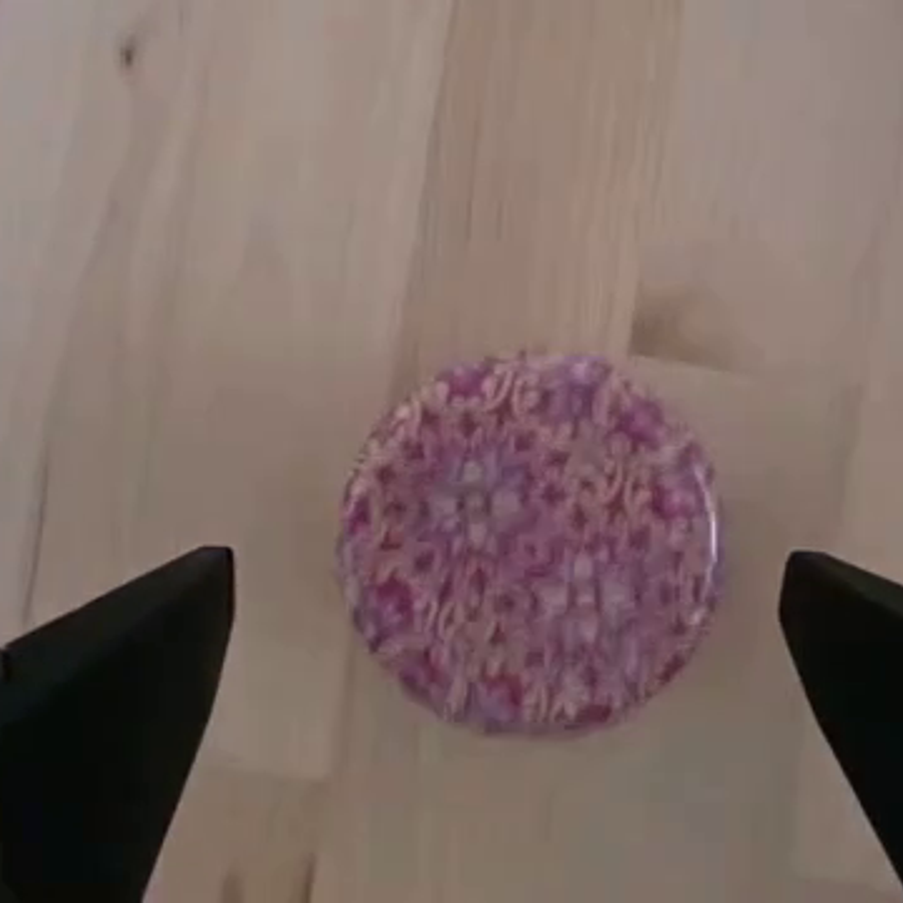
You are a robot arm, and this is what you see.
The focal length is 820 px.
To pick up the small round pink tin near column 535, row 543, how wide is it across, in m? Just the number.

0.057

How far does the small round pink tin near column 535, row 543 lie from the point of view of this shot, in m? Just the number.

0.123

